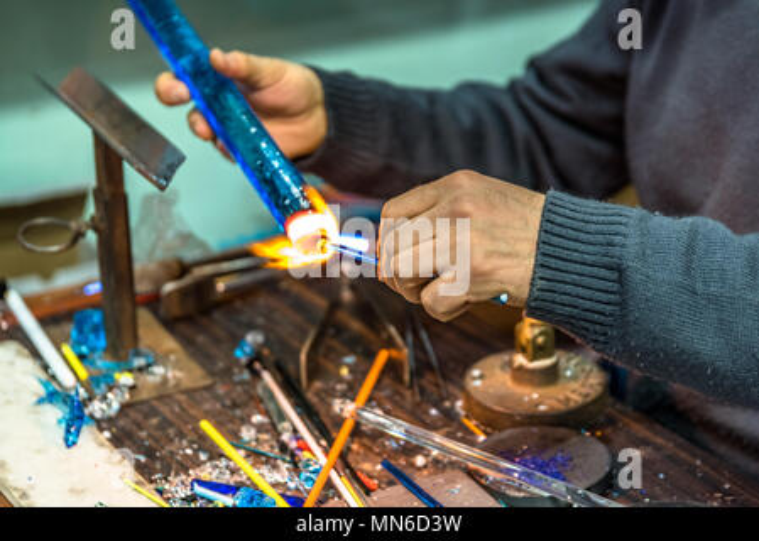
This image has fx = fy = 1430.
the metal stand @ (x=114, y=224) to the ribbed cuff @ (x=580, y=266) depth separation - 17.0 cm
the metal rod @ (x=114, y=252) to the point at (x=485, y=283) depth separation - 19.4 cm
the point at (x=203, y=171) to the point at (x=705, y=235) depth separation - 48.9 cm
